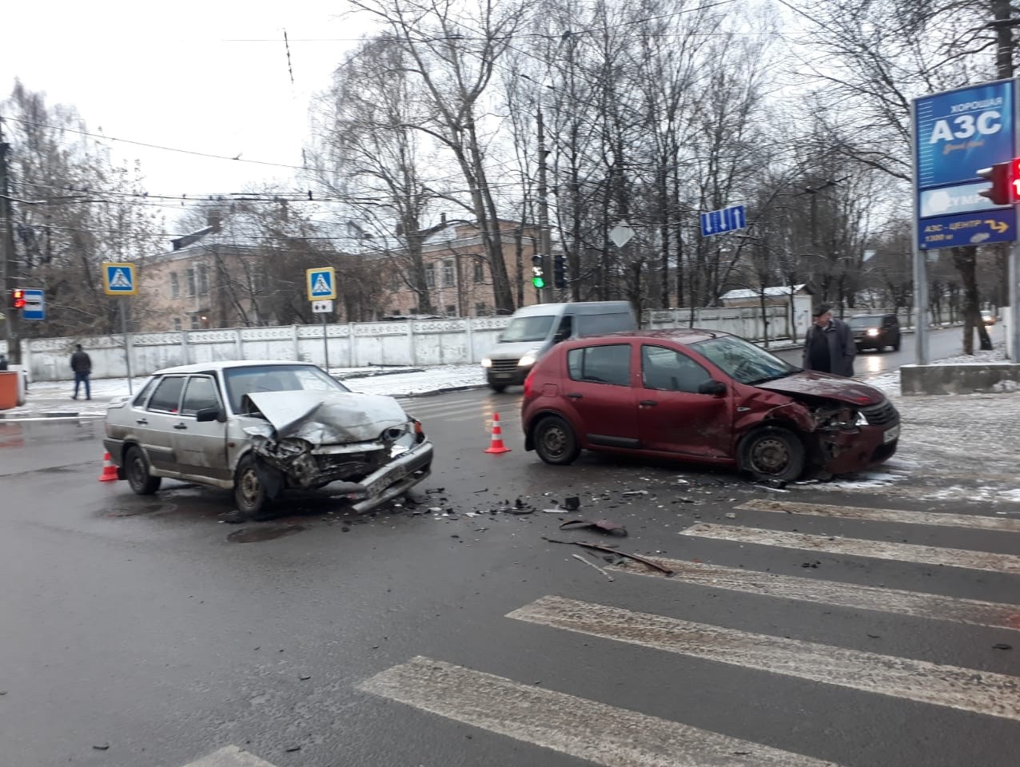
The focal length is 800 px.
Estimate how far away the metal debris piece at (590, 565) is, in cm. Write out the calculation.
Endpoints: (572, 553), (613, 578)
True size: about 35.0 cm
Size in the image = sqrt((613 - 572)^2 + (578 - 553)^2) = 48 px
Distance = focal length * true size / size in the image = 800 * 35.0 / 48 = 583.3 cm
